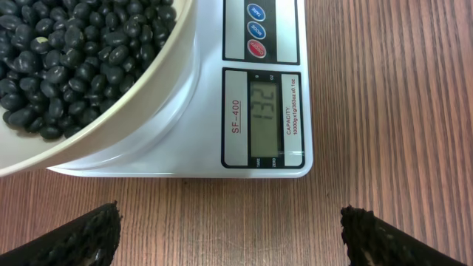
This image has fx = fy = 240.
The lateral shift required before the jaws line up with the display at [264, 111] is 1.9 cm right.
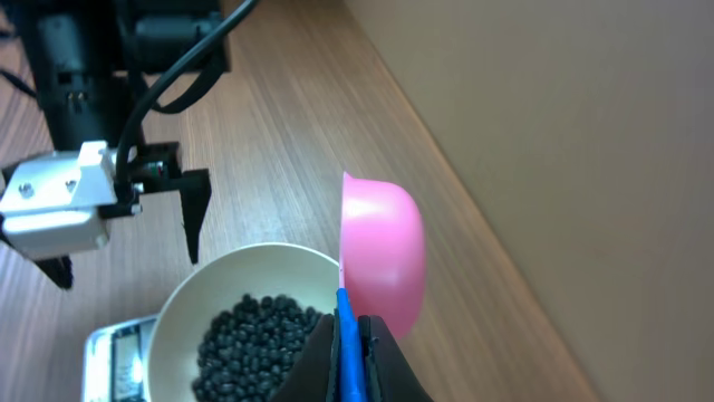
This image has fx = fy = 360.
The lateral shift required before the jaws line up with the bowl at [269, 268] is 7.6 cm left.
